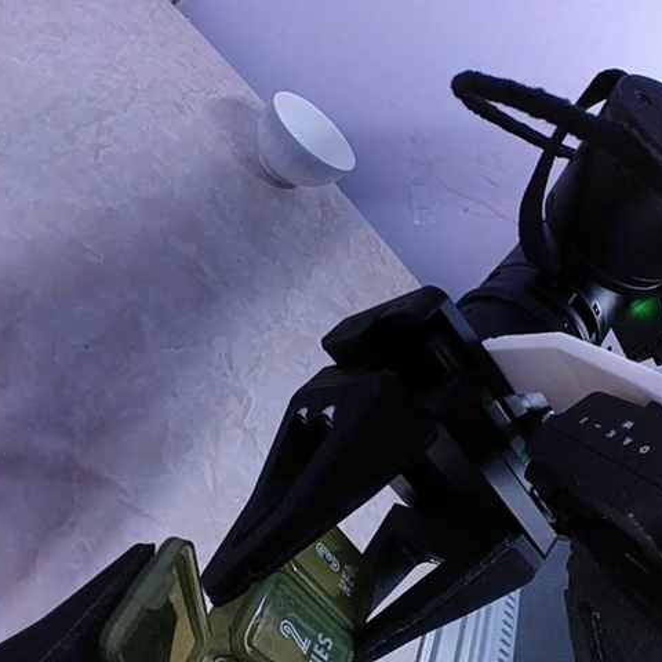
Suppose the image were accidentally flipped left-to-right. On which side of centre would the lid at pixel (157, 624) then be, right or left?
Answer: right
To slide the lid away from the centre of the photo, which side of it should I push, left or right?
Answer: right
